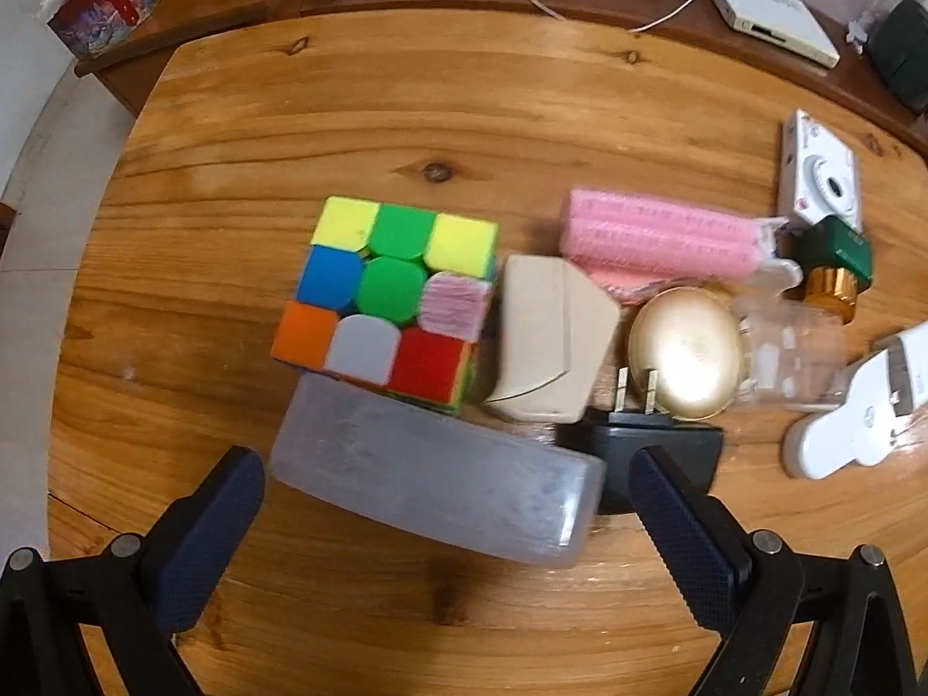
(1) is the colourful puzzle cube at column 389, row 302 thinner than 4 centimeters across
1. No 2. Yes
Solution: 1.
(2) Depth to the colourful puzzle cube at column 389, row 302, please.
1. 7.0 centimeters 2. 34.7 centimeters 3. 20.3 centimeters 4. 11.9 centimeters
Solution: 4.
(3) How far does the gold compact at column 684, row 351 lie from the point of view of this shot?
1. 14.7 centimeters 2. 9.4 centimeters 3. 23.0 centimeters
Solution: 1.
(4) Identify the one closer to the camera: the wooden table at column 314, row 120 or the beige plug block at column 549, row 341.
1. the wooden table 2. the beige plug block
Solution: 2.
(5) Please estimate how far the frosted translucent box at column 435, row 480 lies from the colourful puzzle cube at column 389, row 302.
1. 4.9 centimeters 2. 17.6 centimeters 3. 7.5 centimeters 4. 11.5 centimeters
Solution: 1.
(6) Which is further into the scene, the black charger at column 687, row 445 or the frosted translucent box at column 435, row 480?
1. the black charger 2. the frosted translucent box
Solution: 1.
